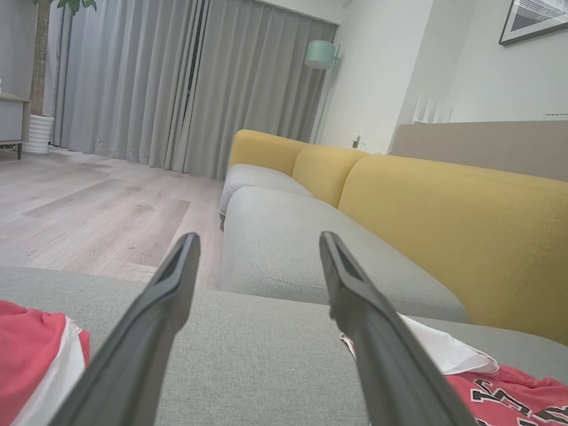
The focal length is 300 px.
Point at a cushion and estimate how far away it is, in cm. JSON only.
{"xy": [277, 220], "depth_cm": 96.8}
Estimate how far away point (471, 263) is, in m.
0.784
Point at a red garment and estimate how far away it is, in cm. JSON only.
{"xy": [510, 400], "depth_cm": 32.2}
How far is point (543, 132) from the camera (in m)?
0.967
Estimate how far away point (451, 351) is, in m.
0.354
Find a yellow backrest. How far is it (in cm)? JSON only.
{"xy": [520, 239], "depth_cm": 67.9}
